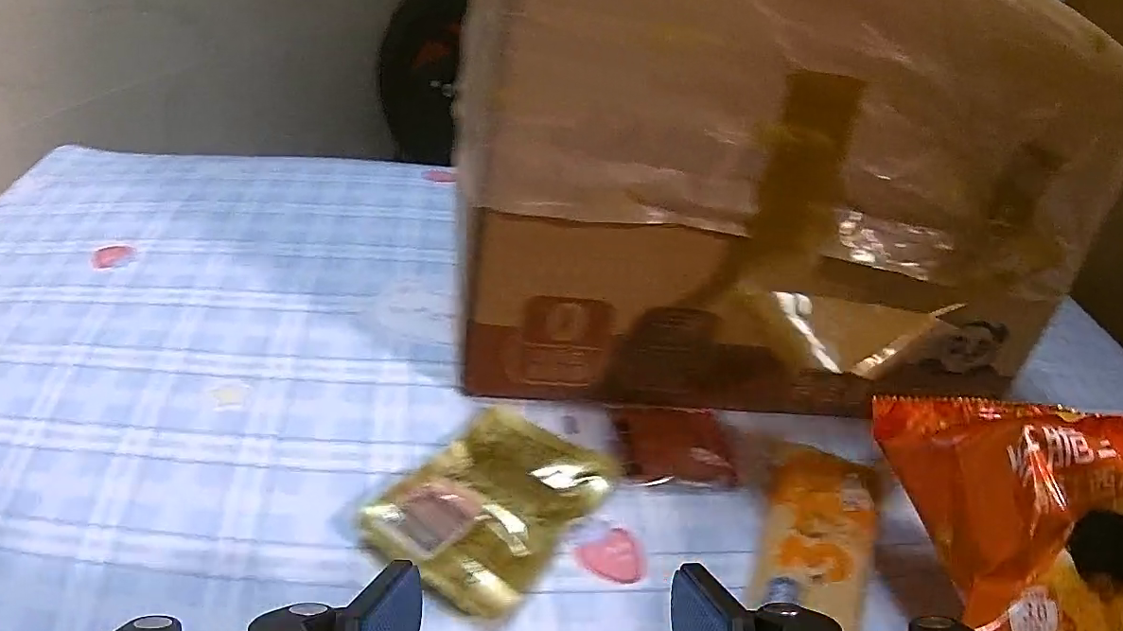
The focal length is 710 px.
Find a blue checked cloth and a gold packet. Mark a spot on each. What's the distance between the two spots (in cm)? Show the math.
Blue checked cloth: at (144, 394), depth ≈ 26.3 cm
Gold packet: at (481, 518), depth ≈ 23.9 cm
Difference in the image plane ≈ 15.2 cm
Depth difference = 26.3 − 23.9 = 2.4 cm
Total distance = √(difference in the image plane² + depth difference²) = √(15.2² + 2.4²) = 15.4 cm
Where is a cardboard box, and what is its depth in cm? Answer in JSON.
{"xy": [780, 147], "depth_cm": 22.3}
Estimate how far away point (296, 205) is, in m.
0.40
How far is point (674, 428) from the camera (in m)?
0.29
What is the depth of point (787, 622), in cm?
9.8
